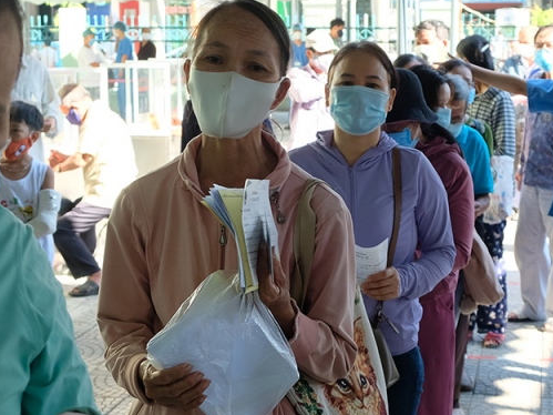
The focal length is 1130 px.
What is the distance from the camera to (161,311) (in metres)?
2.74

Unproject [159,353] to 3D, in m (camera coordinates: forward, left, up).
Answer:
(2.42, 0.25, -0.31)

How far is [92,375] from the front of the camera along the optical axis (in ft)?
23.9

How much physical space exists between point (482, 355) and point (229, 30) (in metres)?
5.16

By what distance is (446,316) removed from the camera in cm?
428

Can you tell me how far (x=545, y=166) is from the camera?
26.2 feet

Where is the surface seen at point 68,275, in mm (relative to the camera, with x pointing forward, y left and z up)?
(10784, 1951, -639)

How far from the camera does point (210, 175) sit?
287cm

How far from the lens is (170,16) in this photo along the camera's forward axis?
2391cm

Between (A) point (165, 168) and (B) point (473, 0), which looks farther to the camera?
(B) point (473, 0)

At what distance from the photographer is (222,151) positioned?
2895 millimetres

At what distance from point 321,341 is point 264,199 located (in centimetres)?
42

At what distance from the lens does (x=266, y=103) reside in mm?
2880

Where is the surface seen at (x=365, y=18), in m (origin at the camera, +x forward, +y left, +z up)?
(20.62, -1.62, 3.45)

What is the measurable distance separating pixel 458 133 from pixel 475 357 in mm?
2176

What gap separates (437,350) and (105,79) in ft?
26.5

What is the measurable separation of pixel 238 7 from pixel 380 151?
1.12 meters

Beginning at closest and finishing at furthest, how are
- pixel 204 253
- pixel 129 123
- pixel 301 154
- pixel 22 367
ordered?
1. pixel 22 367
2. pixel 204 253
3. pixel 301 154
4. pixel 129 123

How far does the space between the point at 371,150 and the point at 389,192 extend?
157mm

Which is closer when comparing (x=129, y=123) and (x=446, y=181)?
(x=446, y=181)

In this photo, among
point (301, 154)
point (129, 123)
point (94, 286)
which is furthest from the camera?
point (129, 123)

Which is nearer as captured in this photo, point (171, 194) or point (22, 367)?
point (22, 367)

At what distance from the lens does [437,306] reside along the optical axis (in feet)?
13.9
